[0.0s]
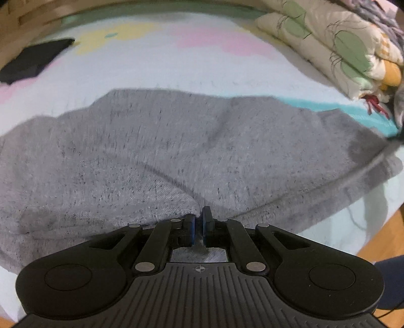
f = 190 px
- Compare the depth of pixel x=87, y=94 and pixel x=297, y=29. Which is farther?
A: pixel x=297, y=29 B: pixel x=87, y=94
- A
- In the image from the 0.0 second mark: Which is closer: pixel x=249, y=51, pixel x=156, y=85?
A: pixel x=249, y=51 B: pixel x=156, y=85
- B
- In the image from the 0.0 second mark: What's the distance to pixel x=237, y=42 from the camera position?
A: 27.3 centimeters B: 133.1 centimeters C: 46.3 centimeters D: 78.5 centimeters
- C
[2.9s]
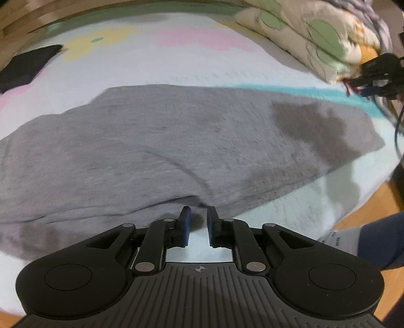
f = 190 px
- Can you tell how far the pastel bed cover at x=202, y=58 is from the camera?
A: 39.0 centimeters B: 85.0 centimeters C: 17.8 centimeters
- A
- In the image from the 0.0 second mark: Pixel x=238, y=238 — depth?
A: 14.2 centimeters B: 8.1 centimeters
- B
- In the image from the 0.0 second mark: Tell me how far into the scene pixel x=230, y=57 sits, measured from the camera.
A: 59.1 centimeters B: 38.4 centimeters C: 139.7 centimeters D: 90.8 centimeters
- B
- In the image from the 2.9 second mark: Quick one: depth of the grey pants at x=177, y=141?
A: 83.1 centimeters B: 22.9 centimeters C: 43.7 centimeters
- B
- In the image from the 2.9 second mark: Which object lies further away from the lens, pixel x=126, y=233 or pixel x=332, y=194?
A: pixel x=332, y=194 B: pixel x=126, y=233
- A
